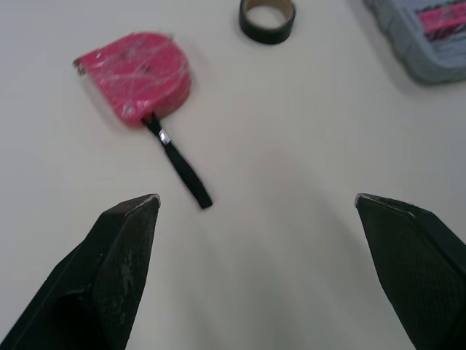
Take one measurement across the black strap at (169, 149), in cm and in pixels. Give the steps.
Physical span ≈ 6.7 cm
Opposite edges: (147, 116), (209, 206)
Span in the image = √((209 - 147)² + (206 - 116)²) = 109 px
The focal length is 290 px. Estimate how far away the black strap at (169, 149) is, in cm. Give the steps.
Distance = focal length × physical span / span in the image = 290 × 6.7 / 109 = 17.8 cm
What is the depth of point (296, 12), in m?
0.22
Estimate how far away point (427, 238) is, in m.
0.07
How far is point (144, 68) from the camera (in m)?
0.18
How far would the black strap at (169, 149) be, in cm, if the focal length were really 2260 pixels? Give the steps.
Distance = focal length × physical span / span in the image = 2260 × 6.7 / 109 = 138.9 cm
